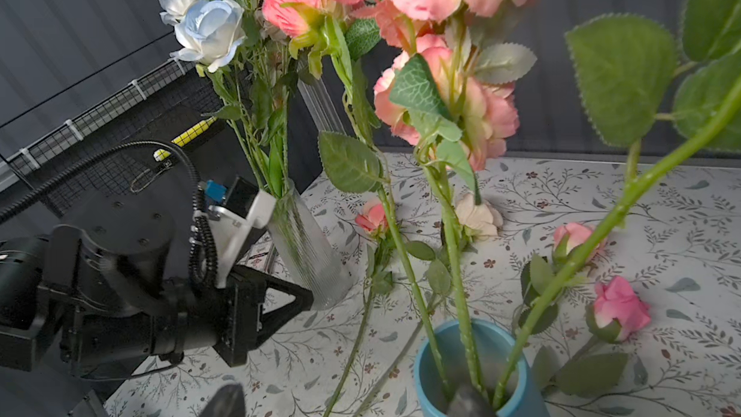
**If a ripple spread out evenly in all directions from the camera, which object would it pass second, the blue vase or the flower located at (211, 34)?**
the flower

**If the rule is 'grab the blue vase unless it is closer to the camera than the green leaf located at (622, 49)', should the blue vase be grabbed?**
yes

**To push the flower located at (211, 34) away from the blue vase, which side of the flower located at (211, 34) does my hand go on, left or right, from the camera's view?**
right

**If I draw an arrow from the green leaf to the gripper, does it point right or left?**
left

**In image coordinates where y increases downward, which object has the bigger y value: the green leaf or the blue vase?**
the blue vase

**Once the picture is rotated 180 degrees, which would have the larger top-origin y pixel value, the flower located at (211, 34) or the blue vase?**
the flower

